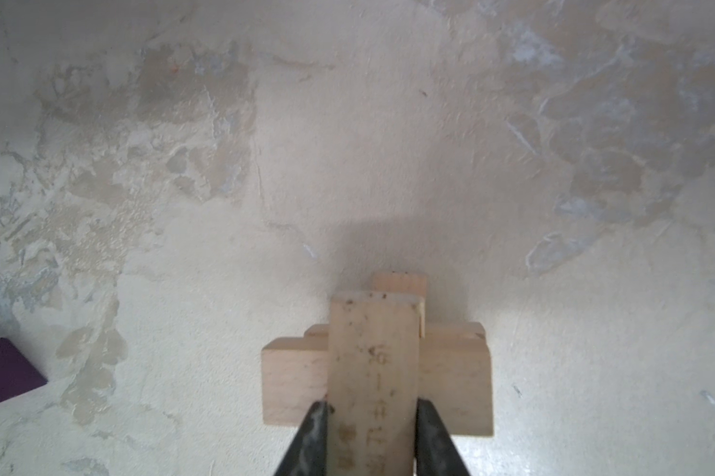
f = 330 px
**Give the along-axis distance from the fingertip plane to the block at <375, 321>. Use centimetres. No need to be exact.**
1 centimeter.

**Please report the up or down distance, in the wrist camera image, between the gripper's pointing line and the block at <375, 321>.
A) 3 centimeters down
B) 3 centimeters up**
B

